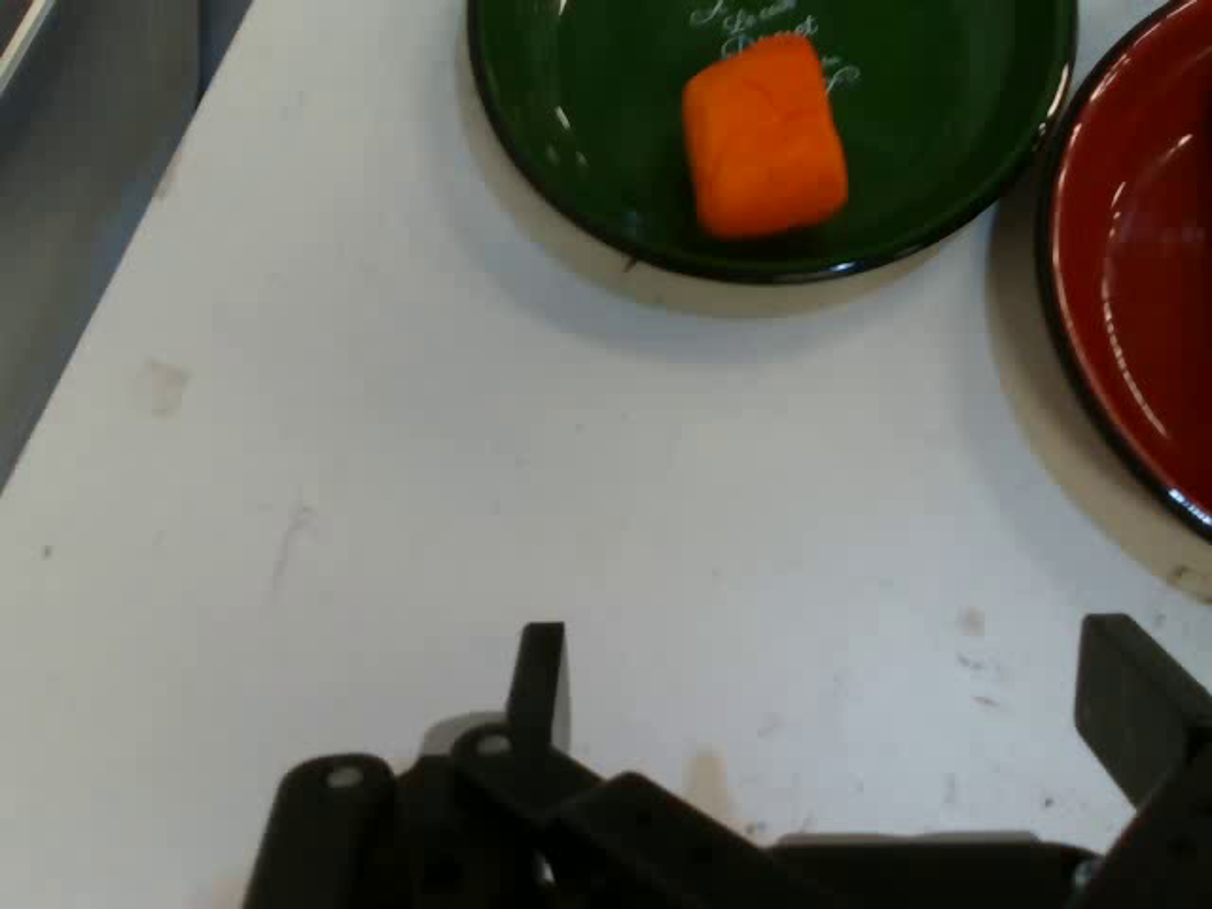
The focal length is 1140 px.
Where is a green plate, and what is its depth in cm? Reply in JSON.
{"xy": [944, 86], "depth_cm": 44.3}
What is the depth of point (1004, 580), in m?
0.398
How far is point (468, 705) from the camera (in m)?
0.396
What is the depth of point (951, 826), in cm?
37.7
